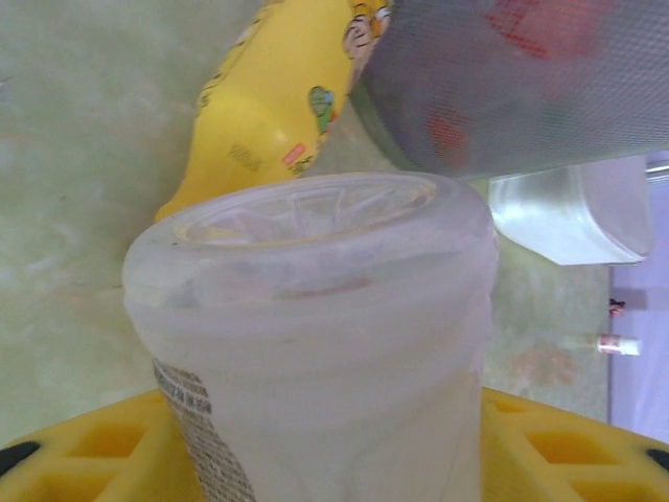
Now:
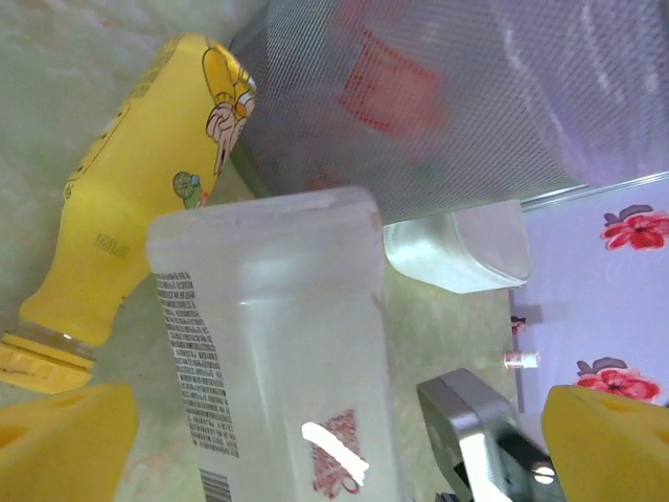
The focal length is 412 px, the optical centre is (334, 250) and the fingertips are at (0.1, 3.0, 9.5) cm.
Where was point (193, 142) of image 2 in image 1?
[330, 56]
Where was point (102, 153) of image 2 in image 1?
[241, 60]
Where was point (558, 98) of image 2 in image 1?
out of view
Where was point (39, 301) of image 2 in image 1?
[173, 207]
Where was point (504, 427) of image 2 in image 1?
out of view
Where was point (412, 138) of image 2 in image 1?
[561, 66]
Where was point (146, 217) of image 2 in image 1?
[283, 129]
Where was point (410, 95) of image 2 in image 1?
[578, 11]
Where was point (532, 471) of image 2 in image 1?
out of view
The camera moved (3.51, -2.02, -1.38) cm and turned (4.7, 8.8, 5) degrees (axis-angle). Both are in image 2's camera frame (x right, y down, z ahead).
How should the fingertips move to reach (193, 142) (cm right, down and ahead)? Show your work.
In image 1: (330, 56)
Lens distortion: small
Corrected for the turn = (330, 56) rotated by (-4.7, -8.8, -5) degrees = (252, 97)
Parallax in x = 252 - 193 = 59 px
Pixels from centre = 252 - 334 = -82 px
Depth = (focal length * move right - pixels from centre * move ahead) / parallax = (412 * 3.51 - (-82) * (-1.38)) / 59 = (1446.12 - 113.16) / 59 = 1332.96 / 59 = 22.6 cm
Right of the camera = (x - centre x) * depth / focal length = (193 - 334) * 22.6 / 412 = -7.7 cm
Down from the camera = (y - centre y) * depth / focal length = (142 - 250) * 22.6 / 412 = -5.9 cm
From the fingertips = (right, down, depth) - fingertips = (-7.7, -5.9, 22.6) - (0.1, 3.0, 9.5) = (-7.8, -8.9, 13.1) cm
Is that point where the fingertips would close? no
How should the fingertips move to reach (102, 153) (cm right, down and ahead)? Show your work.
In image 1: (241, 60)
Lens distortion: small
Corrected for the turn = (241, 60) rotated by (-4.7, -8.8, -5) degrees = (161, 103)
Parallax in x = 161 - 102 = 59 px
Pixels from centre = 161 - 334 = -173 px
Depth = (focal length * move right - pixels from centre * move ahead) / parallax = (412 * 3.51 - (-173) * (-1.38)) / 59 = (1446.12 - 238.74) / 59 = 1207.38 / 59 = 20.5 cm
Right of the camera ~ -11.7 cm
Down from the camera ~ -4.9 cm
From the fingertips = (right, down, depth) - fingertips = (-11.7, -4.9, 20.5) - (0.1, 3.0, 9.5) = (-11.8, -7.9, 11.0) cm
Is that point where the fingertips would close? no
